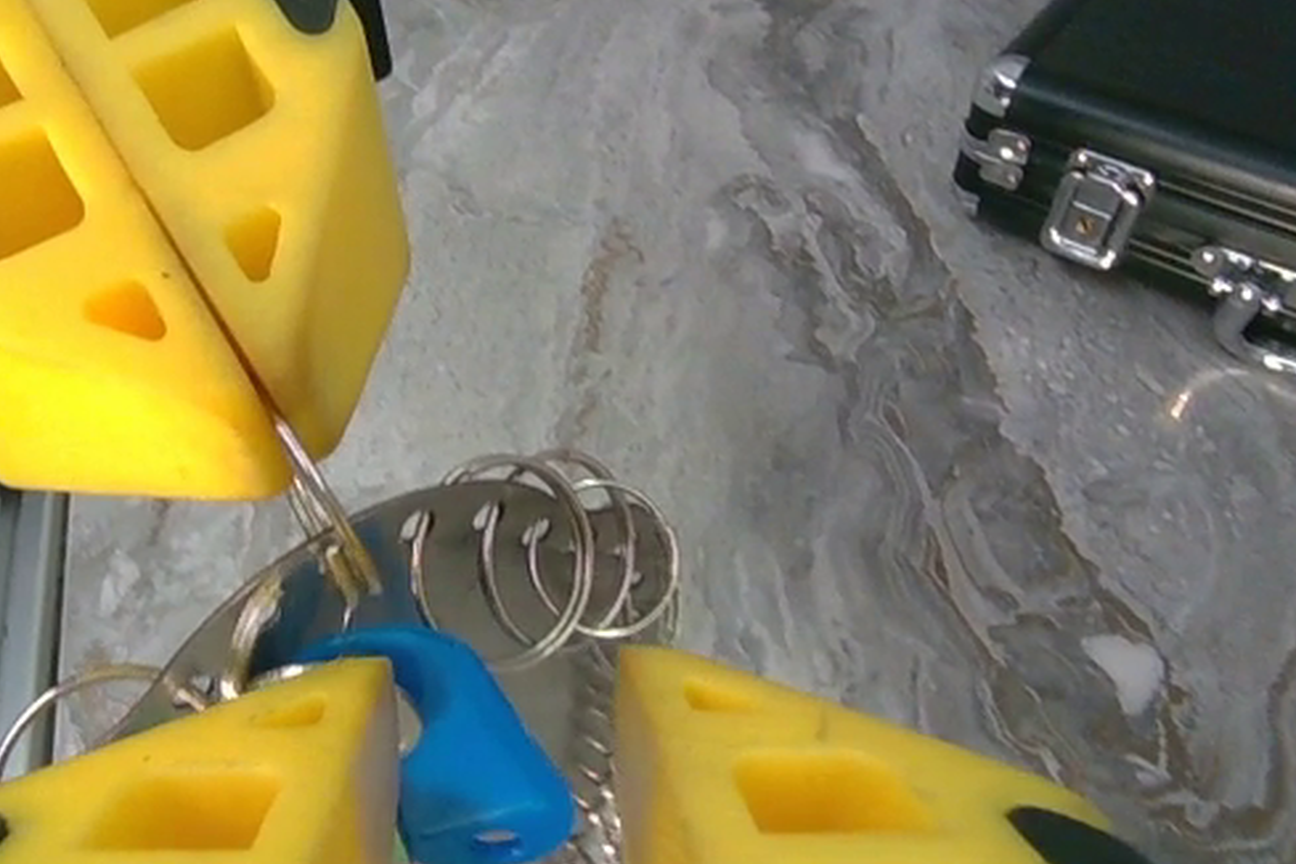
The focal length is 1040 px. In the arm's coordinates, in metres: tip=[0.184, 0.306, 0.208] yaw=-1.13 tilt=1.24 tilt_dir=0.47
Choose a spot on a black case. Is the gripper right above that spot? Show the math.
Black case: pixel (1156, 125)
Where the gripper would land: (519, 759)
Error right in the image ≈ 0.199 m
Error up in the image ≈ 0.229 m
Image right, in the arm's axes = (cos(yaw), sin(yaw)) = (cos(-1.13), sin(-1.13)) = (0.427, -0.904)
Image up, in the arm's axes = (-sin(yaw), cos(yaw)) = (0.904, 0.427)
Move = error right · image right + error up · image up = 0.199 · (0.427, -0.904) + 0.229 · (0.904, 0.427) = (0.292, -0.082) m
Target = tip + move = (0.184, 0.306) + (0.292, -0.082) = (0.476, 0.224) m
Distance to move = √(0.292² + (-0.082)²) = 0.303 m
Lined up (within 0.02 m)? 0.303 ≥ 0.02, so no
